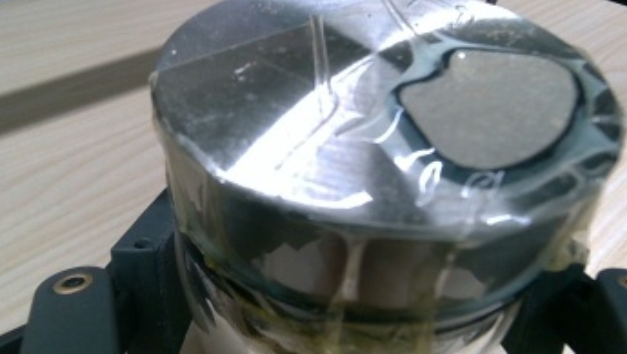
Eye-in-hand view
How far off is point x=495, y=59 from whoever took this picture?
Around 7.4 cm.
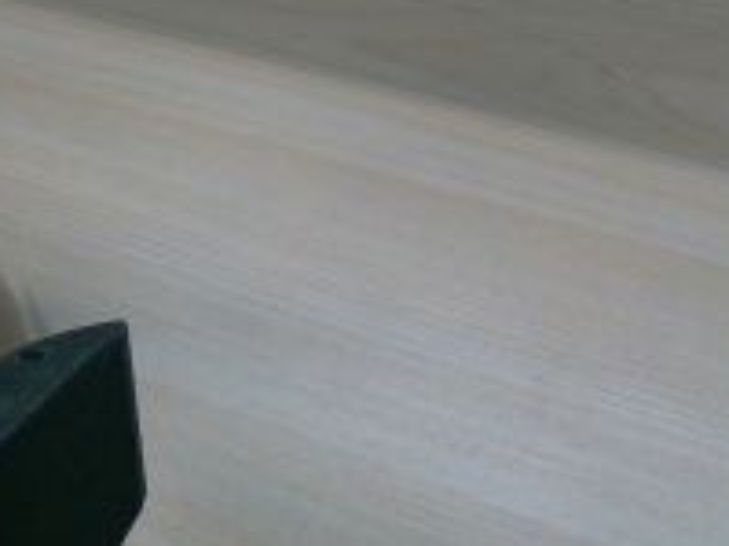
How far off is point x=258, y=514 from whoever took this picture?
Around 14.0 cm.
